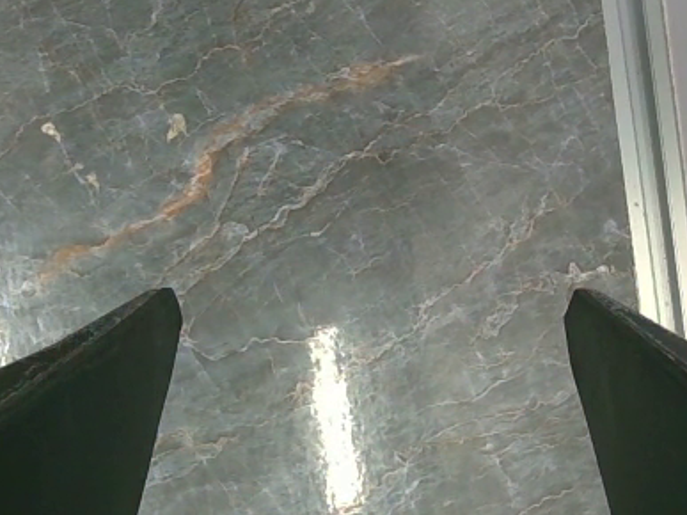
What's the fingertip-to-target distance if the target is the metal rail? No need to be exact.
roughly 22 cm
